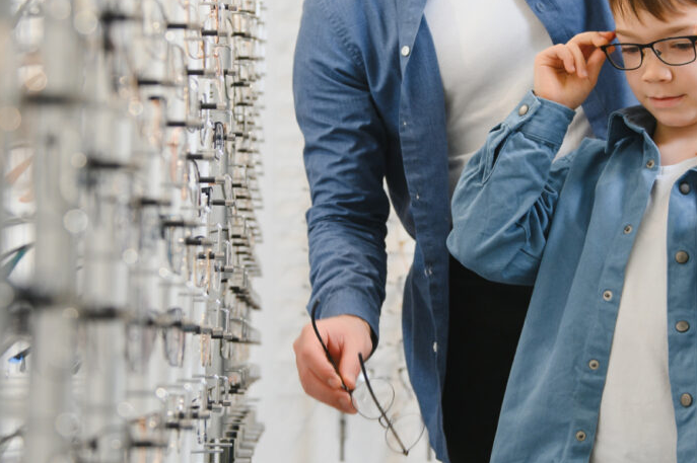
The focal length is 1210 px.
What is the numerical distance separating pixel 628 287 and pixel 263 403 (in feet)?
5.69

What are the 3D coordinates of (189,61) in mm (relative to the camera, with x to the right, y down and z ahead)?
(-116, -124, 877)

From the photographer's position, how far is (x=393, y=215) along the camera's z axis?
115 inches

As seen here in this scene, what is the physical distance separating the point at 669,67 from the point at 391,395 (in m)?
1.76

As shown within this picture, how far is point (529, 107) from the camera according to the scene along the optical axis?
4.18 ft

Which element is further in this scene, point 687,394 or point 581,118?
point 581,118

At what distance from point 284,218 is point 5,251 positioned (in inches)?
91.0

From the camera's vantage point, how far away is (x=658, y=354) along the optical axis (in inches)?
46.7

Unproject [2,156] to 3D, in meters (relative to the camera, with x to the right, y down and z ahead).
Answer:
(-0.09, -0.02, 0.32)

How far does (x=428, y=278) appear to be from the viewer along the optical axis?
1.44 meters

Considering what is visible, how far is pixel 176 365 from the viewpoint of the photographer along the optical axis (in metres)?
0.78

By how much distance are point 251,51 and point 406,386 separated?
4.01 ft

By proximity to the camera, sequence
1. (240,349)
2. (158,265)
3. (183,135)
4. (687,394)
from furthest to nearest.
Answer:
(240,349) → (687,394) → (183,135) → (158,265)

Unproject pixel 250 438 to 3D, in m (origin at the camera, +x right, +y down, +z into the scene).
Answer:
(-0.13, 0.28, 1.66)

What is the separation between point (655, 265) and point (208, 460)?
0.48 m

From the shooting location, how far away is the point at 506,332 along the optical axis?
56.0 inches

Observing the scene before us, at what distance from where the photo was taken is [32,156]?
42 centimetres

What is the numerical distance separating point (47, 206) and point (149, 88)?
0.75 feet

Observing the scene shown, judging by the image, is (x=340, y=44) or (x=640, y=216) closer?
(x=640, y=216)

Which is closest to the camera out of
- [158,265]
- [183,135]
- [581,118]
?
[158,265]

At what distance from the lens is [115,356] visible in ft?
1.66

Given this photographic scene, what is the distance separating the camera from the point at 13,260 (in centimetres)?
58

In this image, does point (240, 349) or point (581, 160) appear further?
point (240, 349)
